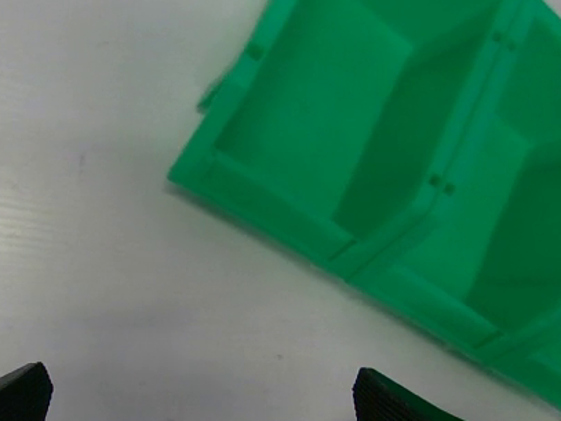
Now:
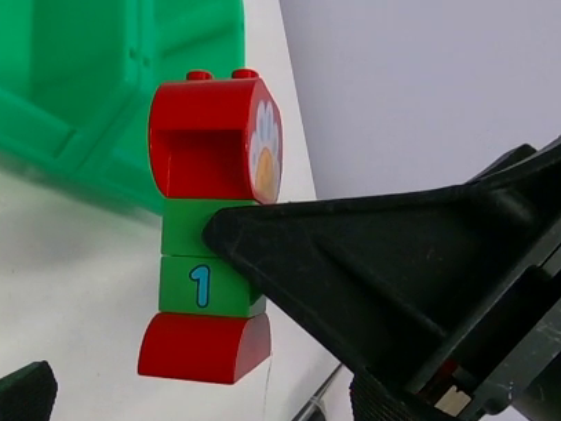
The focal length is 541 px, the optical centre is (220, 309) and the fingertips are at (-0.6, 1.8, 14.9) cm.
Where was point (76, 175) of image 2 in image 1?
[490, 363]
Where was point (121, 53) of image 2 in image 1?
out of view
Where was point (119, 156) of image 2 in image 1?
[537, 358]
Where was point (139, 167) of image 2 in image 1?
[553, 369]
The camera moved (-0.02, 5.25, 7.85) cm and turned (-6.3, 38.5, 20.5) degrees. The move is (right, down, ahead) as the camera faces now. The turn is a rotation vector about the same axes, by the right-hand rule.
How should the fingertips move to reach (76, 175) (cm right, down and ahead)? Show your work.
Match in image 1: (490, 363)
Lens distortion: small
With the camera's turn undone = (490, 363) rotated by (6.3, -38.5, -20.5) degrees = (103, 274)
Shift in y = 274 - 175 = 99 px
Pixels from centre = 274 - 309 = -35 px
Depth = (focal length * move down - pixels from centre * move ahead) / shift = (541 * 5.25 - (-35) * 7.85) / 99 = (2840.25 - (-274.75)) / 99 = 3115 / 99 = 31.5 cm
Right of the camera = (x - centre x) * depth / focal length = (76 - 220) * 31.5 / 541 = -8.4 cm
Down from the camera = (y - centre y) * depth / focal length = (175 - 309) * 31.5 / 541 = -7.8 cm
From the fingertips = (right, down, depth) - fingertips = (-8.4, -7.8, 31.5) - (-0.6, 1.8, 14.9) = (-7.8, -9.6, 16.6) cm
Is that point where the fingertips would close? no
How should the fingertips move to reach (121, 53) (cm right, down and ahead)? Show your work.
Match in image 1: out of view, so can't triangulate
Depth by eye ≈ 28.5 cm
Right of the camera = (x - centre x) * depth / focal length = (121 - 220) * 28.5 / 541 = -5.2 cm
Down from the camera = (y - centre y) * depth / focal length = (53 - 309) * 28.5 / 541 = -13.5 cm
From the fingertips = (right, down, depth) - fingertips = (-5.2, -13.5, 28.5) - (-0.6, 1.8, 14.9) = (-4.6, -15.3, 13.6) cm
Is that point where the fingertips would close? no
